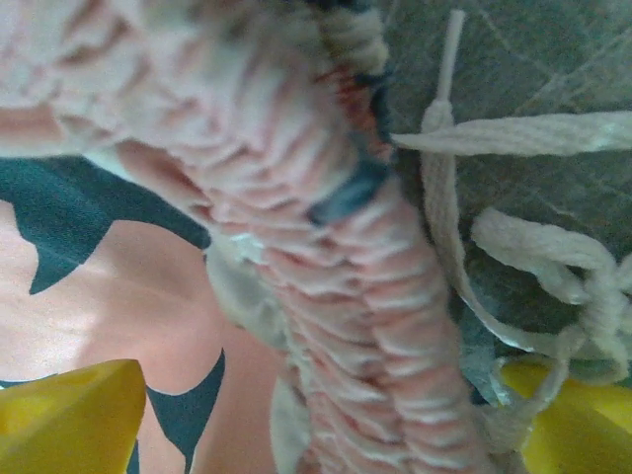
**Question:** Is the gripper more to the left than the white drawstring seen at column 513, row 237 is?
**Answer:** yes

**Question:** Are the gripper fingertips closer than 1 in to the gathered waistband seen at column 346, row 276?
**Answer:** no

